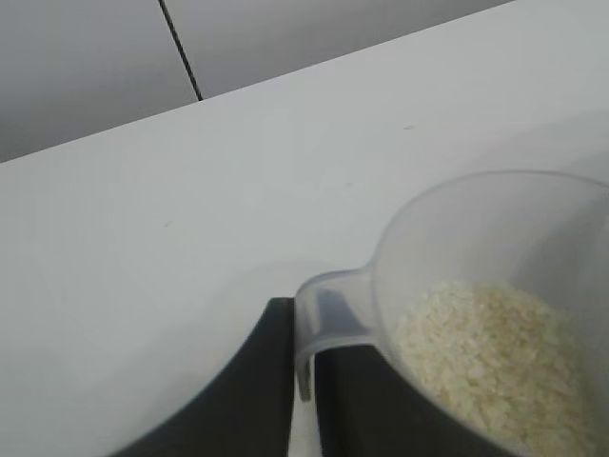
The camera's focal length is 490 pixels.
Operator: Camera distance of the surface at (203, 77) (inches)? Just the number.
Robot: 15.8
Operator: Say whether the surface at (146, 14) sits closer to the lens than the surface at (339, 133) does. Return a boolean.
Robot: false
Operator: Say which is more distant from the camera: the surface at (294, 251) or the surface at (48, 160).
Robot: surface at (48, 160)
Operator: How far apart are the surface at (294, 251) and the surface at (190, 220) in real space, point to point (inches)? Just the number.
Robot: 2.6
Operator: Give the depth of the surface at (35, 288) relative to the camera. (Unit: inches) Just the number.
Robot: 9.9
